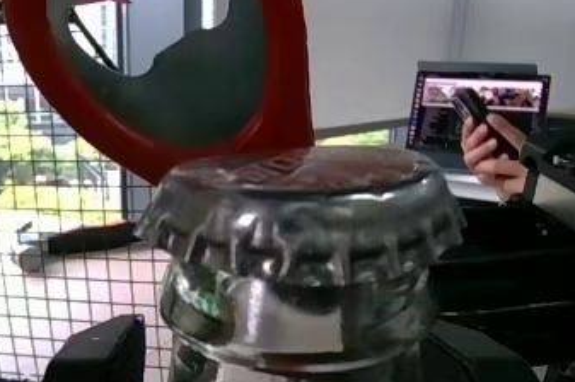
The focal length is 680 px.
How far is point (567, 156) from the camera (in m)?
0.14
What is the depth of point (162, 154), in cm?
9.4
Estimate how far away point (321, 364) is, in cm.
7.5
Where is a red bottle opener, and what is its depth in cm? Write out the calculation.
Pixel: (229, 89)
Endpoints: (13, 38), (302, 17)
Span in the image = sqrt((302 - 13)^2 + (38 - 17)^2) = 290 px
Real span ≈ 3.8 cm
Distance = focal length * real span / span in the image = 680 * 3.8 / 290 = 8.9 cm
